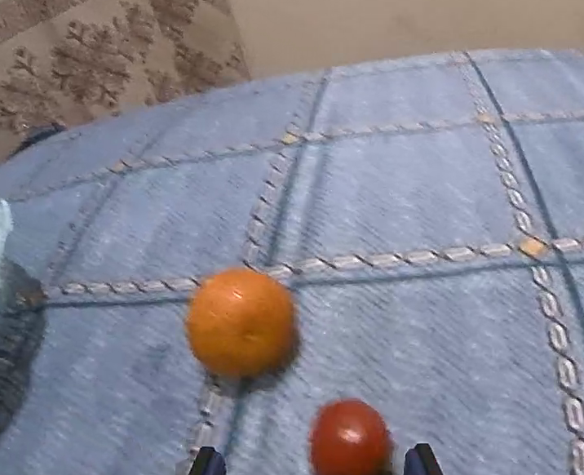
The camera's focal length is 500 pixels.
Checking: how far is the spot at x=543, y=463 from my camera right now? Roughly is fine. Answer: About 12 centimeters.
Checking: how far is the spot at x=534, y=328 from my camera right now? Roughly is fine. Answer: The spot at x=534, y=328 sits about 16 centimeters away.
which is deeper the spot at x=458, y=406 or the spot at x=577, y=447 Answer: Looks like the spot at x=458, y=406.
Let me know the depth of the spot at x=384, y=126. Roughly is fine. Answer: 31 centimeters.
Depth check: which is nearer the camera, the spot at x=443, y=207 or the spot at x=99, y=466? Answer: the spot at x=99, y=466
